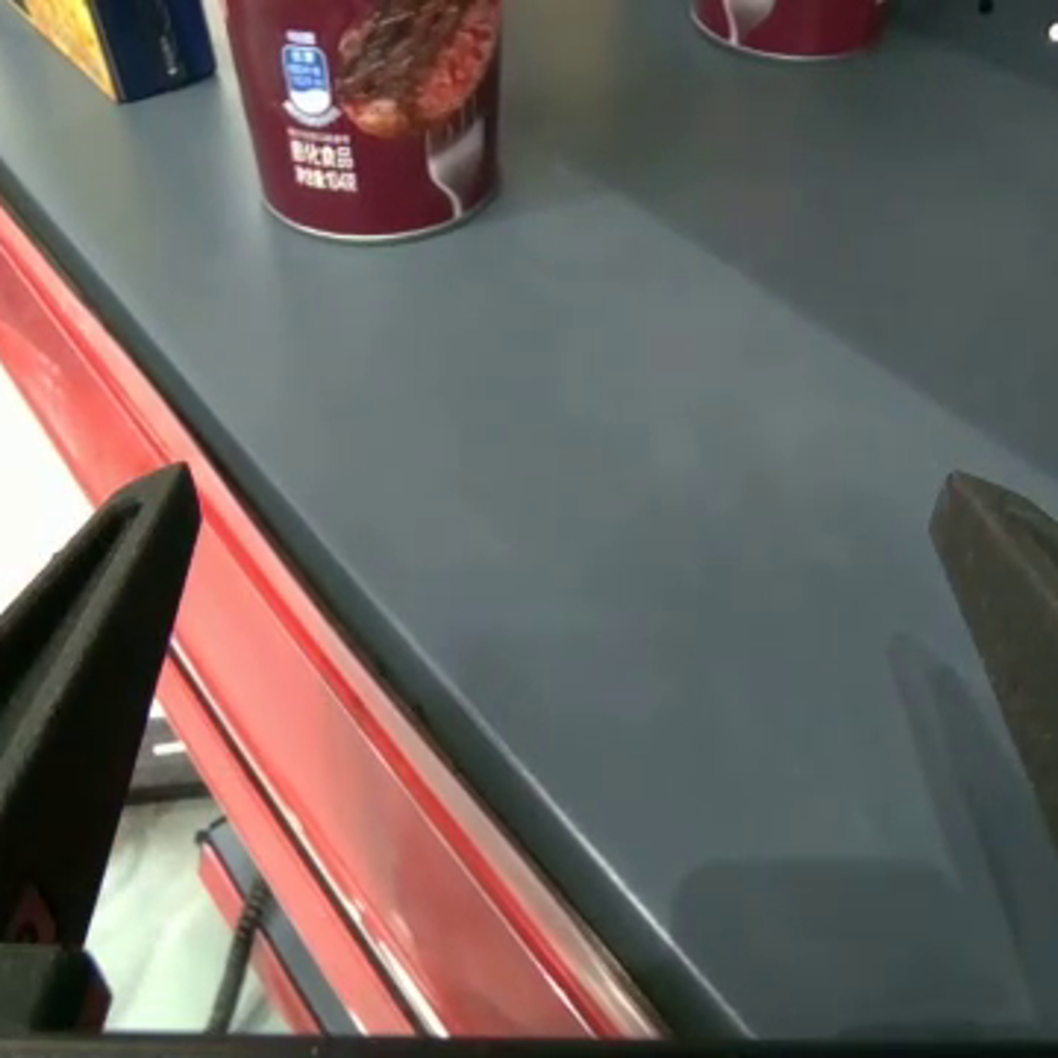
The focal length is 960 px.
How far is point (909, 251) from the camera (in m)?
0.260
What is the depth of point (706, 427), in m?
0.215
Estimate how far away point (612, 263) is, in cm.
25.5
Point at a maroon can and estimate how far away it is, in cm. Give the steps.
Position in the image: (368, 74)
Endpoints: (248, 120), (498, 120)
Size in the image = 498 - 248 = 250 px
Physical size: about 6.5 cm
Depth = focal length * physical size / size in the image = 960 * 6.5 / 250 = 25.0 cm
